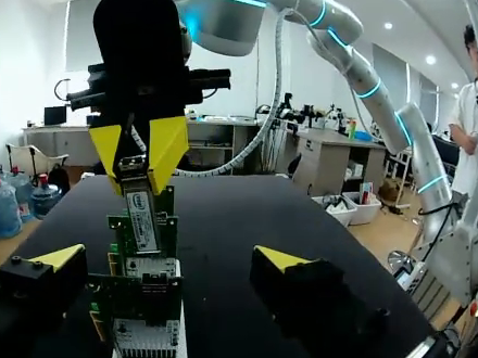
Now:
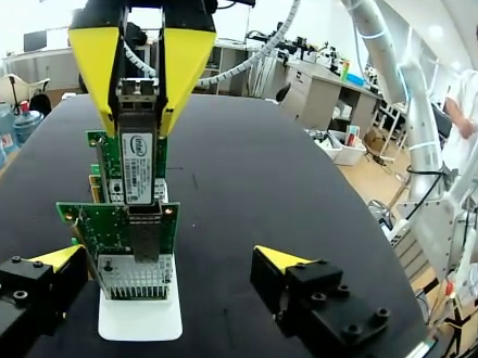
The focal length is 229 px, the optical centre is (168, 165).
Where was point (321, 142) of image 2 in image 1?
[335, 207]
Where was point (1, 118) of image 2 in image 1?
[20, 187]
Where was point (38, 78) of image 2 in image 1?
[57, 153]
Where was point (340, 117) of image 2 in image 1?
[353, 177]
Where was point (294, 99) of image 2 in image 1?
[306, 168]
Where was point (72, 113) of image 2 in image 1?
[91, 192]
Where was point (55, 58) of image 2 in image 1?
[74, 134]
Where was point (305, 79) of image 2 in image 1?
[315, 147]
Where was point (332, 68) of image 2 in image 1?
[341, 130]
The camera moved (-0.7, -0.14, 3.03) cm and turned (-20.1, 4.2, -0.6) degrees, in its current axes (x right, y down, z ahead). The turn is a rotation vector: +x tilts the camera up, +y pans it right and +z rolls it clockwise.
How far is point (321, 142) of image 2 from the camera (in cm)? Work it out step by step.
Match in image 1: (335, 207)
Lens distortion: too large to triangulate
Depth by eye ≈ 167.8 cm
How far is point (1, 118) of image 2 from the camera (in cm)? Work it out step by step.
Match in image 1: (20, 187)
Lens distortion: too large to triangulate
Depth by eye ≈ 148.4 cm
